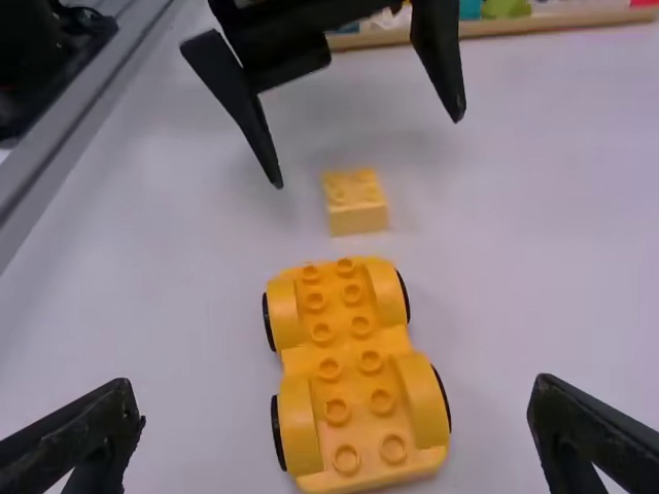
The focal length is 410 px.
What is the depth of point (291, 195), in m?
0.259
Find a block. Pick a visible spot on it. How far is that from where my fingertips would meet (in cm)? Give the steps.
Where the fingertips would meet: at (333, 399), depth ≈ 9.5 cm
Block: at (355, 201), depth ≈ 21.8 cm
Ahead = object depth − fingertip depth = 21.8 − 9.5 = 12.3 cm
Right of the fingertips ≈ 1.3 cm
Down from the fingertips ≈ -6.2 cm
Total distance = √(ahead² + right² + down²) = √(12.3² + 1.3² + (-6.2)²) = 13.8 cm
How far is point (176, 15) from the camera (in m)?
0.525
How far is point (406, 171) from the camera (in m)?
0.265
